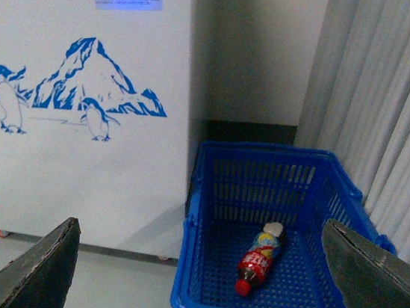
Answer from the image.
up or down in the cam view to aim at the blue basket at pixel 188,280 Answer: Down
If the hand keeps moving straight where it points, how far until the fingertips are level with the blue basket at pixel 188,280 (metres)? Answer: 0.217 m
